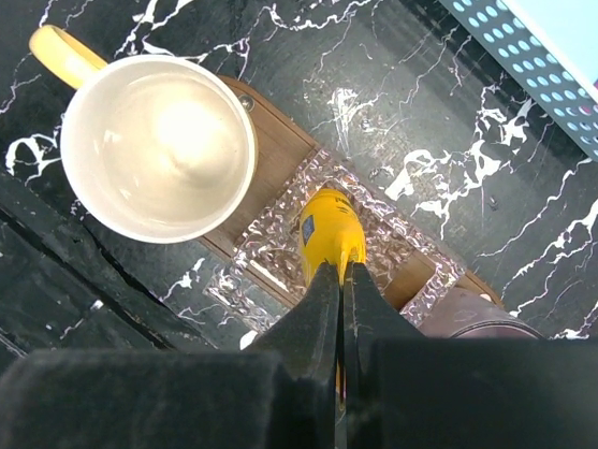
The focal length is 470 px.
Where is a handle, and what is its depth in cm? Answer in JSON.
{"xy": [66, 56], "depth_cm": 19.7}
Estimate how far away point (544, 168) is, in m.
0.361
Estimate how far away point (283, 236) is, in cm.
23.4
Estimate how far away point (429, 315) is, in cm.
25.7
